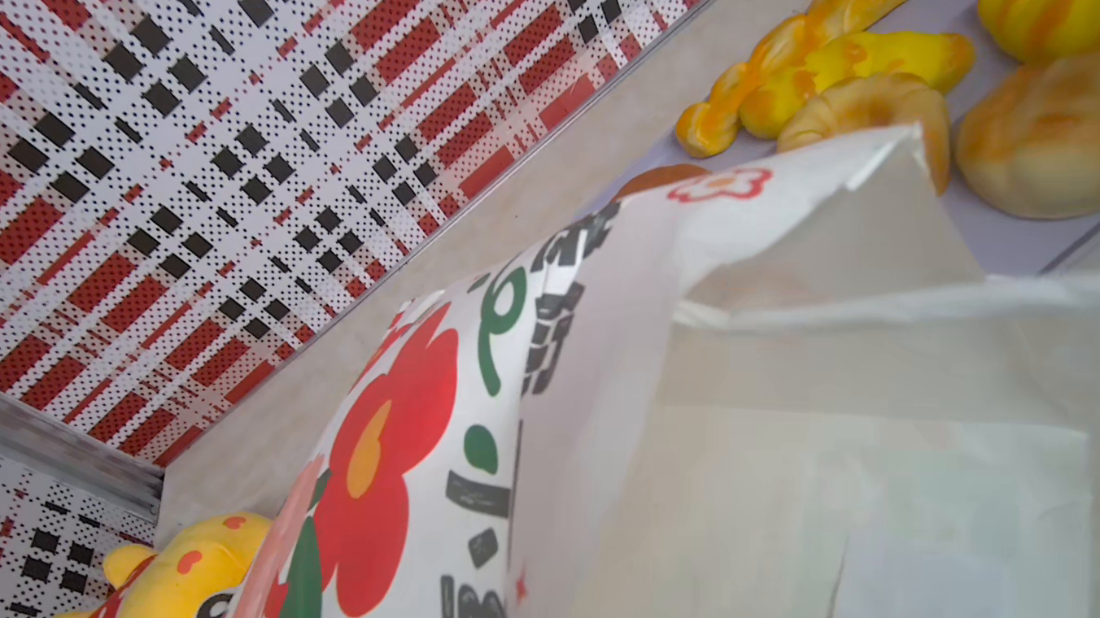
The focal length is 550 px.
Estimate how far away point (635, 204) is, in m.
0.109
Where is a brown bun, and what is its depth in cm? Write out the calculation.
Location: (1079, 130)
Opposite edges: (1062, 59), (1094, 211)
Size in pixels = √((1094 - 1062)² + (211 - 59)²) = 155 px
True size ≈ 6.9 cm
Depth = focal length · true size / size in pixels = 550 · 6.9 / 155 = 24.5 cm
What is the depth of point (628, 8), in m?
0.586
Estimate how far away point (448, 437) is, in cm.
11.8
